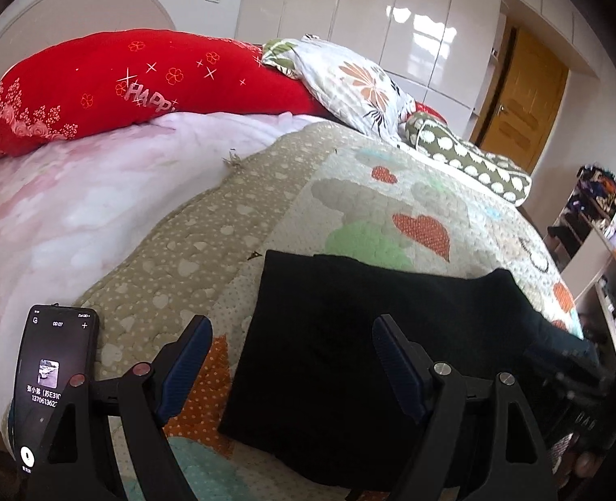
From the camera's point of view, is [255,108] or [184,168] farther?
[255,108]

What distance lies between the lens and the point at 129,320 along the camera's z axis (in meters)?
0.140

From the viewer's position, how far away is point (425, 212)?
350 millimetres

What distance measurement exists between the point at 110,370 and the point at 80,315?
0.048 metres

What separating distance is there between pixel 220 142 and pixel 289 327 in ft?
1.202

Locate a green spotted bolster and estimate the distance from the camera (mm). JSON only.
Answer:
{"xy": [465, 163], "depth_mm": 538}

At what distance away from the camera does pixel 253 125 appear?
425 millimetres

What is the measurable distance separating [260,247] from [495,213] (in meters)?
0.534

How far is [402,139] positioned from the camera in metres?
0.612

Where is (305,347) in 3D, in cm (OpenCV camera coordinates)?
(-0.1, 5.3, 13.0)

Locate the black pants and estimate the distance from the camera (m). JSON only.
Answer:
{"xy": [356, 350], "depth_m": 0.132}

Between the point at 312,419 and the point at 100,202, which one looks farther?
the point at 100,202

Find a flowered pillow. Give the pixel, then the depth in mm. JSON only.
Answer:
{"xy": [353, 87], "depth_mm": 490}

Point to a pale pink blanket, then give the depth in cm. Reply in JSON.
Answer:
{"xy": [82, 197], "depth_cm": 22.0}

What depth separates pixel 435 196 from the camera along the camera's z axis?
386 millimetres

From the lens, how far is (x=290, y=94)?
1.715 ft

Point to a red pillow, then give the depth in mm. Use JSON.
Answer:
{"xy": [143, 82], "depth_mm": 329}

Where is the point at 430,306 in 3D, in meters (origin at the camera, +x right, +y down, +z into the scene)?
(0.096, 0.043, 0.175)

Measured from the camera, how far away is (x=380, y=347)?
0.098 m

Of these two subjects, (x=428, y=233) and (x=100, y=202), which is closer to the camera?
(x=100, y=202)

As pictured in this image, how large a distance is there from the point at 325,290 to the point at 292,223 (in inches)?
4.55

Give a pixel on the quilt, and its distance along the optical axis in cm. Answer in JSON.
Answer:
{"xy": [231, 236], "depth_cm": 22.4}

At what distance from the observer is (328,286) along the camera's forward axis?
16.2 centimetres
